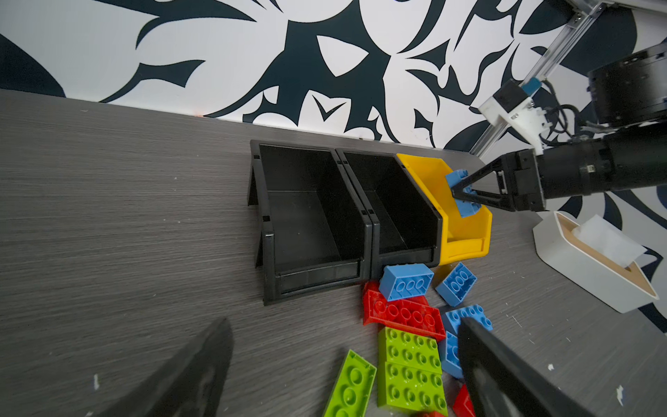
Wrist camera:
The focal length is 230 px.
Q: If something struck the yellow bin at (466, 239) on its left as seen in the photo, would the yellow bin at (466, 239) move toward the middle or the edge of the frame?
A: The edge
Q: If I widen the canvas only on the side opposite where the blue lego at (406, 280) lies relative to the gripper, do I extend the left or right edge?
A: Left
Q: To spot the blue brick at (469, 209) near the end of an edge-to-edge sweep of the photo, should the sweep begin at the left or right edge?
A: Left
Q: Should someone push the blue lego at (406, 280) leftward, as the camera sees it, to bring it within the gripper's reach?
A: Yes
